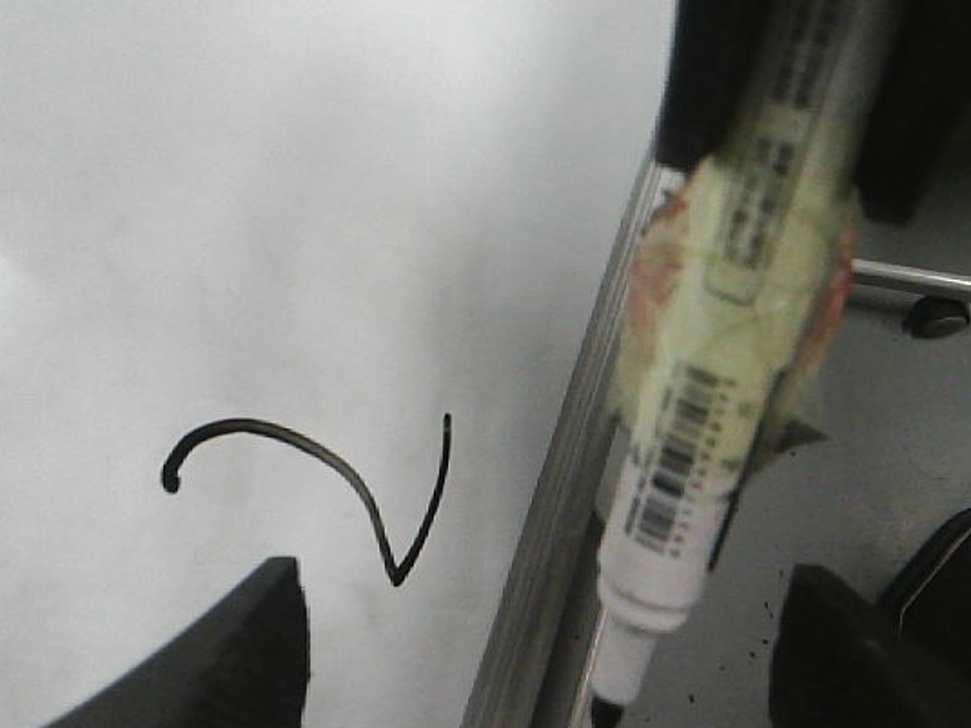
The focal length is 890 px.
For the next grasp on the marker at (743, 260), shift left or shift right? I'd say right.
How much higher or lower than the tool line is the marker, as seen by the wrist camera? 0.049 m up in the wrist view.
